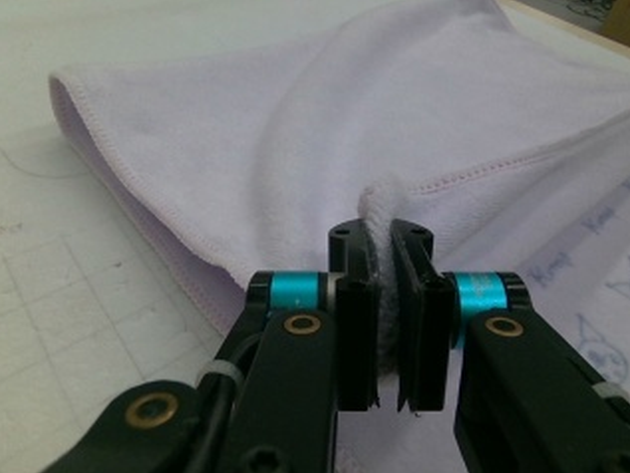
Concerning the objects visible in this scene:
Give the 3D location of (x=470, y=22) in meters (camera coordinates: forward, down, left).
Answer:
(0.362, -0.183, -0.133)

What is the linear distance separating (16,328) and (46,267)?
26 mm

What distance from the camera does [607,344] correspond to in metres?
0.16

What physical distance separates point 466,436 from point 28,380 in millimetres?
127

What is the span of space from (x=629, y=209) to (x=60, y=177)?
28.2 centimetres

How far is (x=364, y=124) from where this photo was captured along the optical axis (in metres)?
0.24

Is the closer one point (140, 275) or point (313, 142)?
point (140, 275)

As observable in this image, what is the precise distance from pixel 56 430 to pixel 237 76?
20.0cm

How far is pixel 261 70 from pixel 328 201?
123 millimetres

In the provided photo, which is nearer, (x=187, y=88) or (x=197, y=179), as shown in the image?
(x=197, y=179)

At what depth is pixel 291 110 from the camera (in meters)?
0.23

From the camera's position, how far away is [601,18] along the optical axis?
258.5 cm

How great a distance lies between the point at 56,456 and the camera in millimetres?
119

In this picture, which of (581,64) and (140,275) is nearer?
(140,275)

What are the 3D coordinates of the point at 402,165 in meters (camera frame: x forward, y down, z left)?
(0.212, -0.035, -0.043)

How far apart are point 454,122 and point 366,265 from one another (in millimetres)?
193

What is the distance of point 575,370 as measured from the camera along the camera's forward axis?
2.32 inches

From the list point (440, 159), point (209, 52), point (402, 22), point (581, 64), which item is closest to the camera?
point (440, 159)

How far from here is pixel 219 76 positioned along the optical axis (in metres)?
0.25

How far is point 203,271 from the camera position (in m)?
0.16

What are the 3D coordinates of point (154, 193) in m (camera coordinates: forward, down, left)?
(0.177, -0.017, 0.065)

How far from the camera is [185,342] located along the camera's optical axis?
0.478 feet

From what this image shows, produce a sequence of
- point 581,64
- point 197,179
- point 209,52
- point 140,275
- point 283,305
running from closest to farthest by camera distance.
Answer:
point 283,305
point 140,275
point 197,179
point 209,52
point 581,64
